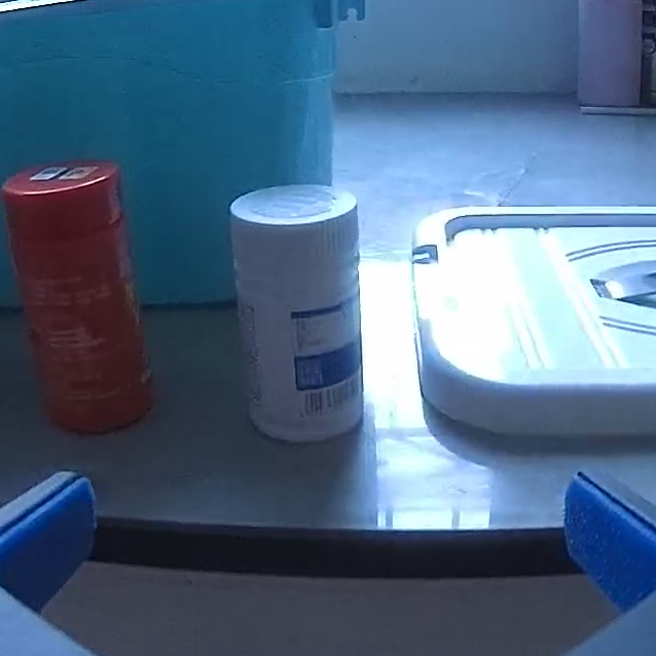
### Scanning the photo from its left edge to its right, does the centre come before or after the teal plastic bin @ (195,82)?
after

### To remove the part of the teal plastic bin @ (195,82) from the shot by discarding one half, left or right, which half goes?
left

